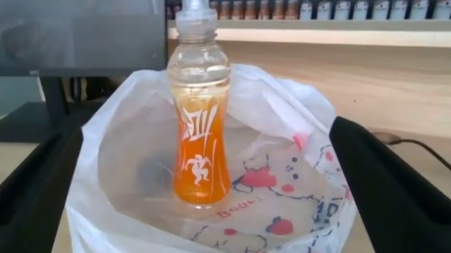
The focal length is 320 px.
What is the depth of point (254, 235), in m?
0.336
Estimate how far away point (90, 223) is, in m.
0.257
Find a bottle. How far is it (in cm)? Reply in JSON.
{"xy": [198, 68], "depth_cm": 29.8}
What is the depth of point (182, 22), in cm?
29.2
